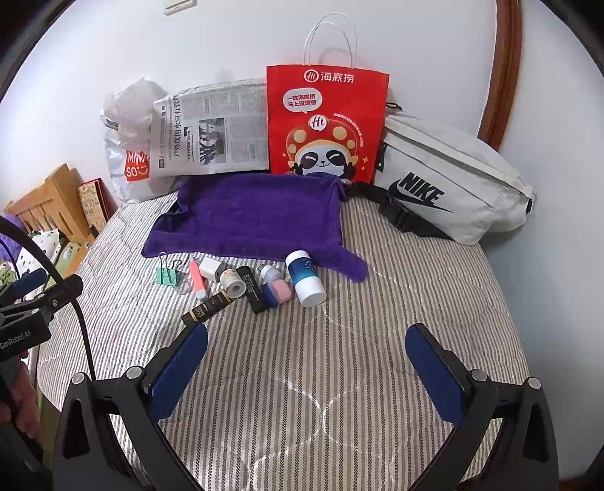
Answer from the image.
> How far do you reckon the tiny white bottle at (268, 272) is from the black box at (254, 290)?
In the real scene, the tiny white bottle at (268, 272) and the black box at (254, 290) are separated by 3 centimeters, point to point.
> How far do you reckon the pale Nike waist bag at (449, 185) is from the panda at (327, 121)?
In the real scene, the pale Nike waist bag at (449, 185) and the panda at (327, 121) are separated by 26 centimeters, point to point.
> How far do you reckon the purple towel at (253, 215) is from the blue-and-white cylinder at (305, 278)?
In the real scene, the purple towel at (253, 215) and the blue-and-white cylinder at (305, 278) are separated by 20 centimeters, point to point.
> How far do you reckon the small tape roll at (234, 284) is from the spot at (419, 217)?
In the real scene, the small tape roll at (234, 284) and the spot at (419, 217) are separated by 35 centimeters, point to point.
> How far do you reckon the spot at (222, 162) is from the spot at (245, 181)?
In the real scene, the spot at (222, 162) and the spot at (245, 181) are separated by 7 centimeters, point to point.
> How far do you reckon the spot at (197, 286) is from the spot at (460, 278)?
In the real scene, the spot at (197, 286) and the spot at (460, 278) are separated by 44 centimeters, point to point.
